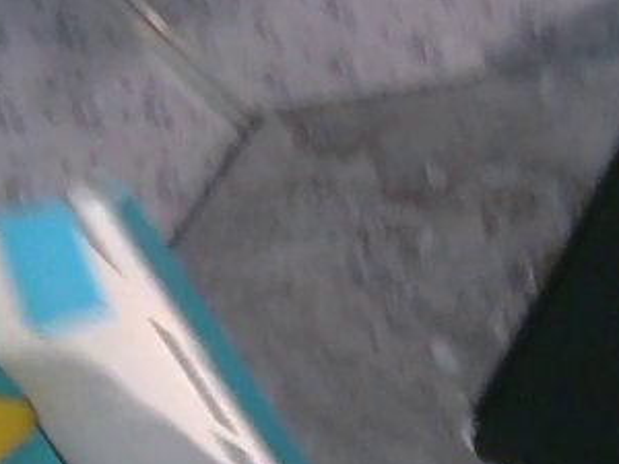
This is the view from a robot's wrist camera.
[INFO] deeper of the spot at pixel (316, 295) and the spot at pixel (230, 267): the spot at pixel (230, 267)
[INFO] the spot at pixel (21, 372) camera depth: 362 millimetres
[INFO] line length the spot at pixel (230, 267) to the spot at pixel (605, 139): 376 millimetres
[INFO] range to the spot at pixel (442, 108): 705 millimetres
